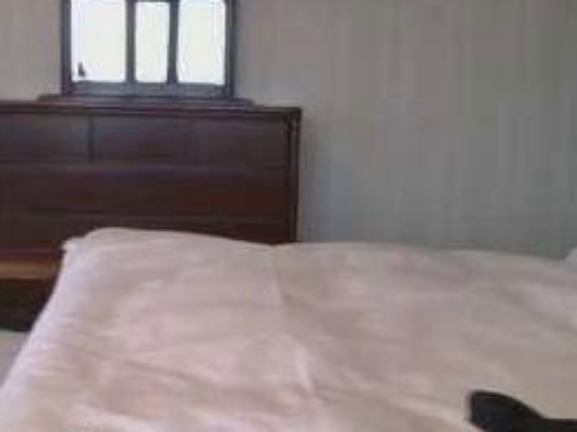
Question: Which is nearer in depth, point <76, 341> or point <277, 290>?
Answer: Point <76, 341>.

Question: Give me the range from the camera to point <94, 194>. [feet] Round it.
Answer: 10 ft.

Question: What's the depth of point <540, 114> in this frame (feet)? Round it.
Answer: 12 ft.

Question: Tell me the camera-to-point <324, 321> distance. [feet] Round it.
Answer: 3 ft.

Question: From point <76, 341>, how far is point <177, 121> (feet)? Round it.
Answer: 7 ft.

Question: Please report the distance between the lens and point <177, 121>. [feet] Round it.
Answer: 10 ft.

